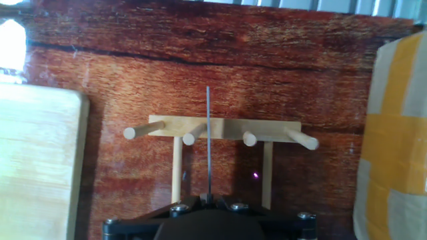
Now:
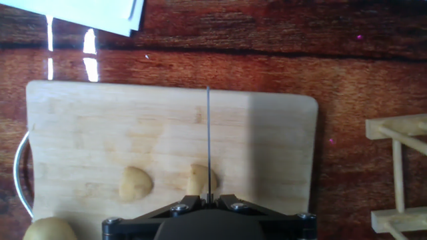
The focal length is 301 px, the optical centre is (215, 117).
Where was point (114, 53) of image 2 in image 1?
out of view
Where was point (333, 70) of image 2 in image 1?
[110, 67]
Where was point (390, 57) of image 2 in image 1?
[167, 58]
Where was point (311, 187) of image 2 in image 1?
[84, 193]
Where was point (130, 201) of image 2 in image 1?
out of view
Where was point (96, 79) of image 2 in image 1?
out of view
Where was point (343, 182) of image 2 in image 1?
[119, 190]
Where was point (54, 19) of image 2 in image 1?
out of view
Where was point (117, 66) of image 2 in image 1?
out of view
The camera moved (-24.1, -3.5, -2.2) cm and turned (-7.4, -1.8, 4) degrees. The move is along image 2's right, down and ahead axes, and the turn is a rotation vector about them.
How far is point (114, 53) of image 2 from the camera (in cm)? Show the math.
In image 1: out of view, so can't triangulate
Depth ≈ 35.5 cm
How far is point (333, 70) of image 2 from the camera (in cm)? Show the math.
In image 1: (110, 67)
Lens distortion: small
With the camera's turn undone = (110, 67) rotated by (7.4, 1.8, -4) degrees = (113, 34)
Parallax in x = 113 - 333 = -220 px
Pixels from centre = 113 - 215 = -102 px
Depth = (focal length · move right - pixels from centre · move ahead) / parallax = (301 · (-24.1) - (-102) · (-2.2)) / (-220) = (-7254.1 - 224.4) / (-220) = -7478.5 / (-220) = 34.0 cm
